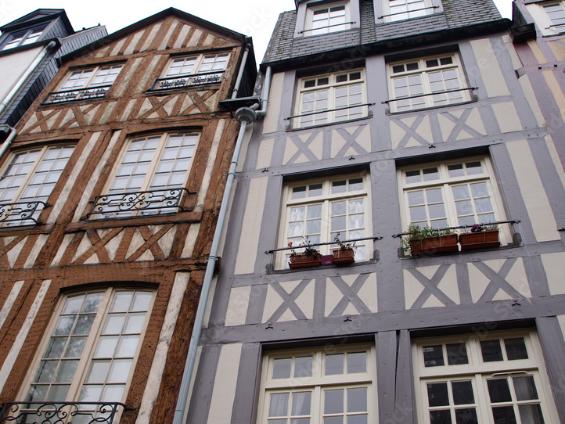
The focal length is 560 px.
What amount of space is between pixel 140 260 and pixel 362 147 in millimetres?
3602

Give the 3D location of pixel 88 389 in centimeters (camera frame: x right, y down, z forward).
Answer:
(-218, 200, 617)

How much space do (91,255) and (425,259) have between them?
444 centimetres

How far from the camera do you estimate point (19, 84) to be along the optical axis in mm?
11742

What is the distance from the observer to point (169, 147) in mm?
9499

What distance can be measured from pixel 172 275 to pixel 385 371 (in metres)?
2.98

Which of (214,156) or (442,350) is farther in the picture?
(214,156)

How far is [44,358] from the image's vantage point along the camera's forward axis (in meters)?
6.61

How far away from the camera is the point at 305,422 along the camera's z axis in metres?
5.54

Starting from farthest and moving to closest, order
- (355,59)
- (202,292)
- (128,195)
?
(355,59), (128,195), (202,292)

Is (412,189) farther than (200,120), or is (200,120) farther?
(200,120)

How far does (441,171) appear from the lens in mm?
7818

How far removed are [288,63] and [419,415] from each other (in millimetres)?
7194

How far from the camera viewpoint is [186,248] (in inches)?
292

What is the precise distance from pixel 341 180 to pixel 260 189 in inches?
46.6

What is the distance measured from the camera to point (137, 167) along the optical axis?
9186 millimetres

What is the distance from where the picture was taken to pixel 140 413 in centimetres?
578

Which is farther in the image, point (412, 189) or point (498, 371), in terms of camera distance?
point (412, 189)

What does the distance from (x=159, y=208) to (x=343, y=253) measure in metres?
2.93

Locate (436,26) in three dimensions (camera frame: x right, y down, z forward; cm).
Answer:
(283, -340, 1060)

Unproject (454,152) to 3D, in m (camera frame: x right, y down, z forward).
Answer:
(2.37, -0.82, 7.85)

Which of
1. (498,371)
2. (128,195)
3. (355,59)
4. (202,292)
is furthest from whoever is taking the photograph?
(355,59)

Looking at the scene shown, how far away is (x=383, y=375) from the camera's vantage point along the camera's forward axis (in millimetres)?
5564
